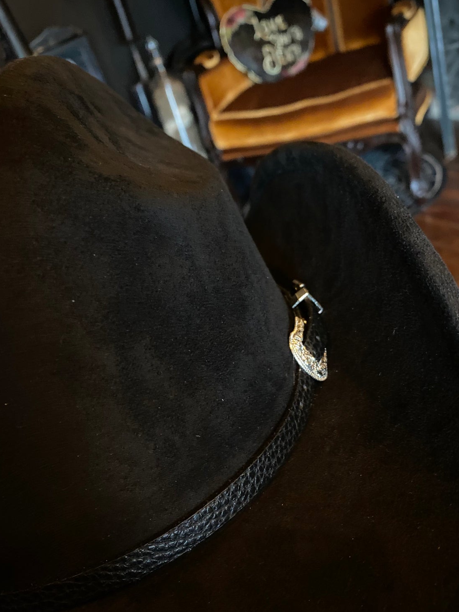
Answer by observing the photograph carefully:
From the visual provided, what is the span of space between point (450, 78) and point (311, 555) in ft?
10.2

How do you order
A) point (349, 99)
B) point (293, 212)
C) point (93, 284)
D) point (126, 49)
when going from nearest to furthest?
point (93, 284) < point (293, 212) < point (349, 99) < point (126, 49)

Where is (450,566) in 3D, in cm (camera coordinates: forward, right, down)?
(37, 17, 20)

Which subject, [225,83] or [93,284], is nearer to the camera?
[93,284]

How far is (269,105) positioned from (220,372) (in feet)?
6.59

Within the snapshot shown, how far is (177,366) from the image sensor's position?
0.43 meters

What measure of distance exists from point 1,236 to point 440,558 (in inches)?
16.2

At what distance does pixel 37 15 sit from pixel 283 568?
2806mm

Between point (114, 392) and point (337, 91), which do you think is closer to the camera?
point (114, 392)

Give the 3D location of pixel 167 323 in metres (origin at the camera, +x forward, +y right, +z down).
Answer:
(0.43, -0.05, 0.02)

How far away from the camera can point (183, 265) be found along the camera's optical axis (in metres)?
0.44

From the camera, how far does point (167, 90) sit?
2.89 meters

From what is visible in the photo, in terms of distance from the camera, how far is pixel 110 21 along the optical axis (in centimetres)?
283

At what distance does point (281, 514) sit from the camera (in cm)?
46

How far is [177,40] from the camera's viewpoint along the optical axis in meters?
3.23

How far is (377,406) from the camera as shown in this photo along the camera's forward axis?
51 centimetres

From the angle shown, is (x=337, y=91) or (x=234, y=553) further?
(x=337, y=91)

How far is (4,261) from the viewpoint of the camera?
1.23 ft

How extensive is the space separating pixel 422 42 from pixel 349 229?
2084 millimetres

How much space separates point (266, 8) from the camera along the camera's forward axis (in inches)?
88.1

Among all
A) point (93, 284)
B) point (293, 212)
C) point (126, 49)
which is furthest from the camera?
point (126, 49)

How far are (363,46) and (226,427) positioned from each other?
2439 millimetres

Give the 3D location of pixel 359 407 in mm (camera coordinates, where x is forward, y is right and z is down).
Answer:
(522, 138, 107)
